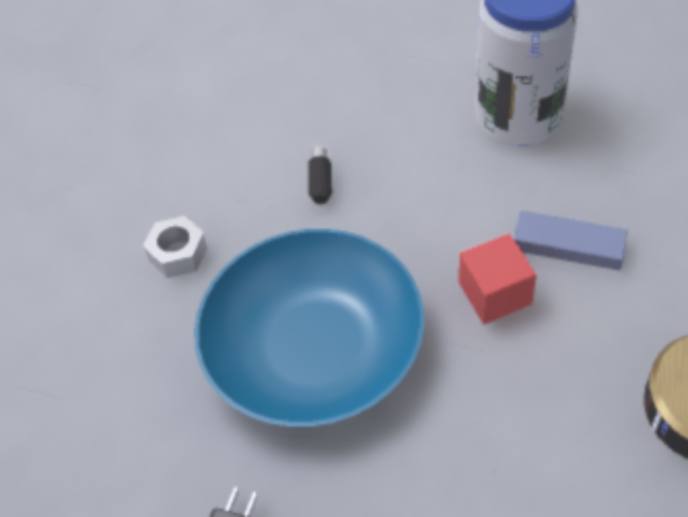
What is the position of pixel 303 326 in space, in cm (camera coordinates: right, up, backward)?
(-2.8, -4.9, -73.5)

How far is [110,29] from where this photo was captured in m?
0.938

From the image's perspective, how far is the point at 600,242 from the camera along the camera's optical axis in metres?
0.743

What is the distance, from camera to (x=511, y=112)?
786mm

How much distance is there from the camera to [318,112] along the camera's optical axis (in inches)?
33.90

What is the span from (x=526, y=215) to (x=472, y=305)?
8.6 cm

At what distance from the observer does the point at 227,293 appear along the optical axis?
2.404ft

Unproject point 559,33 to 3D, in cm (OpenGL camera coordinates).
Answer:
(15.9, 16.6, -72.3)

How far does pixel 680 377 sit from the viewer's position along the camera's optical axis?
65.3cm

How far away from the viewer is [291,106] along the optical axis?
867 mm

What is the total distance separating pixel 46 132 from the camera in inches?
34.16

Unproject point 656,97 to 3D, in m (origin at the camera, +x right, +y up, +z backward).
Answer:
(0.272, 0.139, -0.845)

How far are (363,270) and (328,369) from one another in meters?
0.079

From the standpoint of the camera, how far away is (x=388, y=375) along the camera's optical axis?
691mm
